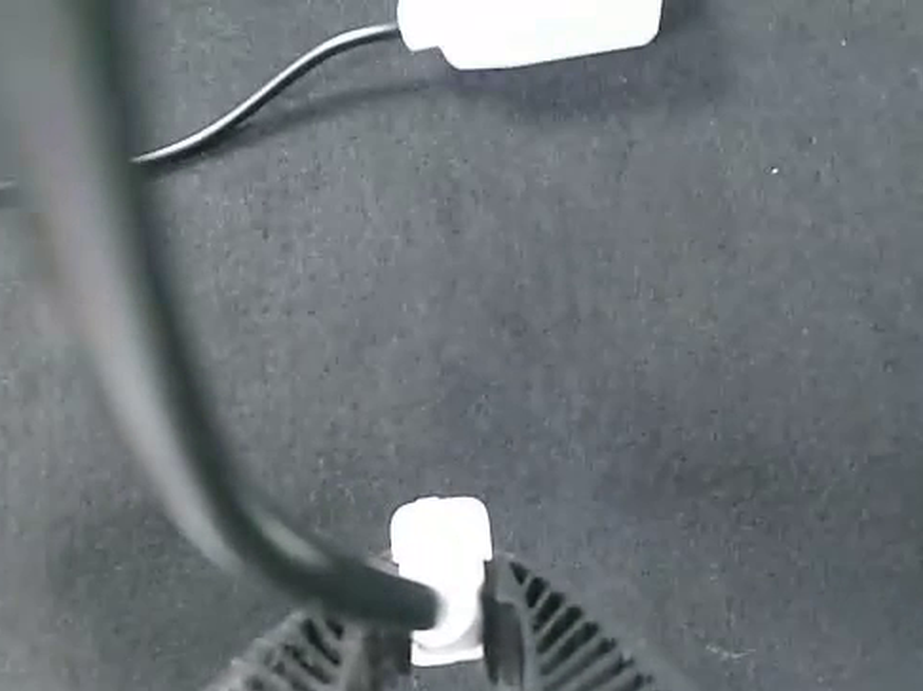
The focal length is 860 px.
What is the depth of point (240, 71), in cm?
20.7
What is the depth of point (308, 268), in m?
0.200
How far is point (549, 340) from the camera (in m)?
0.188
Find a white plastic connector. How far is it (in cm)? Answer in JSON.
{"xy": [477, 33], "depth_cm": 19.3}
